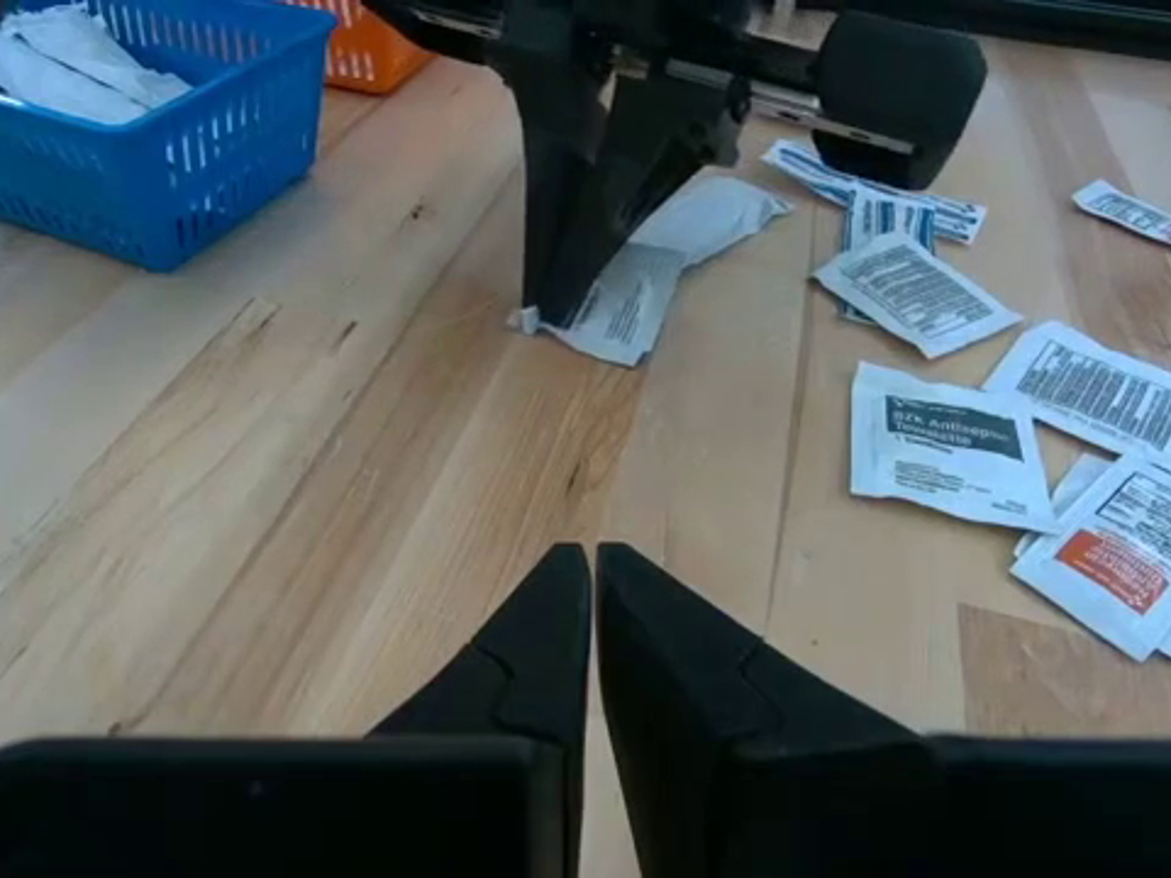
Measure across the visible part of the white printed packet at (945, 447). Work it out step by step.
True size ≈ 5.3 cm
Opposite edges: (853, 427), (1043, 469)
Size in pixels = √((1043 - 853)² + (469 - 427)²) = 195 px
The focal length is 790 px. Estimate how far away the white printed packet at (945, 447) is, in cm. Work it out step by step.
Distance from the camera = focal length × true size / size in pixels = 790 × 5.3 / 195 = 21.5 cm
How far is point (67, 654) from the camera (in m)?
0.173
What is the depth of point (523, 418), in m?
0.231
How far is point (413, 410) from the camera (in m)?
0.232
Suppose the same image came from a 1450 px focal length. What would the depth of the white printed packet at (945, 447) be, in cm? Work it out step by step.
Distance from the camera = focal length × true size / size in pixels = 1450 × 5.3 / 195 = 39.4 cm
